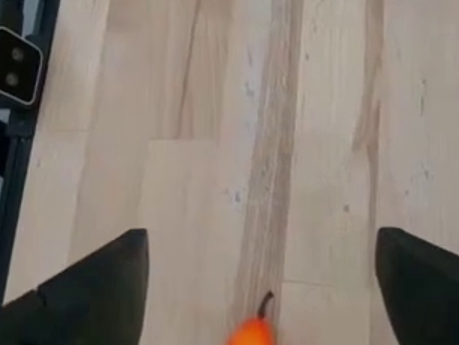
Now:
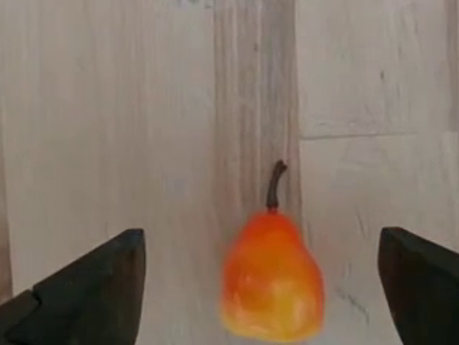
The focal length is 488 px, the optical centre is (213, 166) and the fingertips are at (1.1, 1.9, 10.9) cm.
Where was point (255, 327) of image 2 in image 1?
out of view
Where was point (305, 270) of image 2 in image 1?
out of view
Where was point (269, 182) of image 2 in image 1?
[262, 301]
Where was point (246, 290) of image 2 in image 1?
out of view
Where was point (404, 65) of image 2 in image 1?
[343, 248]
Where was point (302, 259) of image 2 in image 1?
out of view
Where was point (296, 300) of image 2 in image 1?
out of view
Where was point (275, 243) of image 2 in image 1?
[254, 335]
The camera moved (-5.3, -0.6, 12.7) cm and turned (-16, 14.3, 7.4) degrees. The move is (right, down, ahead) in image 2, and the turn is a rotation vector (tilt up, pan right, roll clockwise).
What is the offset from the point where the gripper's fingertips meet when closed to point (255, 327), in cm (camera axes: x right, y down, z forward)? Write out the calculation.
Match in image 1: out of view, so can't triangulate
Estimated depth: about 12.1 cm
Right of the camera = (x - centre x) * depth / focal length = (255 - 213) * 12.1 / 488 = 1.0 cm
Down from the camera = (y - centre y) * depth / focal length = (327 - 166) * 12.1 / 488 = 4.0 cm
Offset = (right, down, depth) - fingertips = (1.0, 4.0, 12.1) - (1.1, 1.9, 10.9) = (-0.1, 2.1, 1.2) cm
If I closed now, would that point be between the fingertips? no
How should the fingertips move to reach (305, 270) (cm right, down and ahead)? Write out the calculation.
Match in image 1: out of view, so can't triangulate
Estimated depth: about 12.6 cm
Right of the camera = (x - centre x) * depth / focal length = (305 - 213) * 12.6 / 488 = 2.4 cm
Down from the camera = (y - centre y) * depth / focal length = (270 - 166) * 12.6 / 488 = 2.7 cm
Offset = (right, down, depth) - fingertips = (2.4, 2.7, 12.6) - (1.1, 1.9, 10.9) = (1.3, 0.8, 1.7) cm
If I closed now, would that point be between the fingertips? maybe
